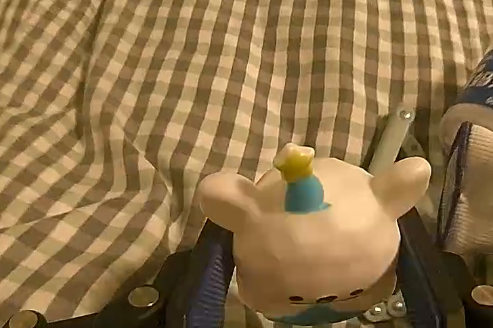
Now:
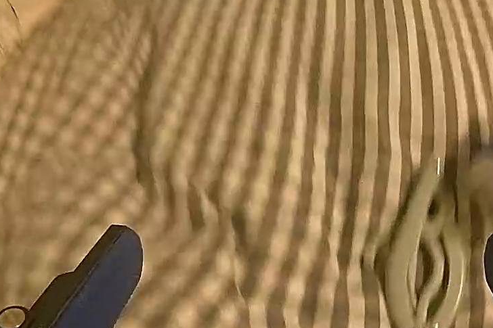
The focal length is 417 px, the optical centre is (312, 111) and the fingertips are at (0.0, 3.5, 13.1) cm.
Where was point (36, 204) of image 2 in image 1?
out of view
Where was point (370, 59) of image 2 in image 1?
[334, 3]
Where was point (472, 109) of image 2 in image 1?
[448, 56]
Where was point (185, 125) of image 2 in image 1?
[130, 74]
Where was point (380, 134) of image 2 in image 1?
[342, 80]
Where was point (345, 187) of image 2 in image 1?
[301, 137]
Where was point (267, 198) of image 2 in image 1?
[210, 151]
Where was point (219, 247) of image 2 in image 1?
[154, 206]
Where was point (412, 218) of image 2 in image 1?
[376, 171]
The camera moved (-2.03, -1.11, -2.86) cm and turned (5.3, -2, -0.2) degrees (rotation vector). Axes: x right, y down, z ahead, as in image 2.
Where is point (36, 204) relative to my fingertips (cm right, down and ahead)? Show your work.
Same point in image 1: out of view, so can't triangulate
Depth ≈ 21.0 cm
Right of the camera ≈ -16.8 cm
Down from the camera ≈ 5.7 cm
From the fingertips = (right, down, depth) - fingertips = (-16.8, 5.7, 21.0) - (0.0, 3.5, 13.1) = (-16.8, 2.2, 7.9) cm
Would closing now pinch that exact spot? no
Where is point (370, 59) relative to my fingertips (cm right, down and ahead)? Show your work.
Same point in image 1: (334, 3)
Lens distortion: small
Corrected for the turn = (334, 3) rotated by (-5.3, 2, 0.2) degrees = (348, 43)
Shift in x = 348 - 370 = -22 px
Pixels from centre = 348 - 312 = 36 px
Depth = (focal length × move right - pixels from centre × move ahead) / shift = (417 × (-2.03) - 36 × (-2.86)) / (-22) = (-846.51 - (-102.96)) / (-22) = -743.55 / (-22) = 33.8 cm
Right of the camera = (x - centre x) × depth / focal length = (370 - 312) × 33.8 / 417 = 4.7 cm
Down from the camera = (y - centre y) × depth / focal length = (59 - 111) × 33.8 / 417 = -4.2 cm
From the fingertips = (right, down, depth) - fingertips = (4.7, -4.2, 33.8) - (0.0, 3.5, 13.1) = (4.7, -7.7, 20.7) cm
Would closing now pinch that exact spot? no
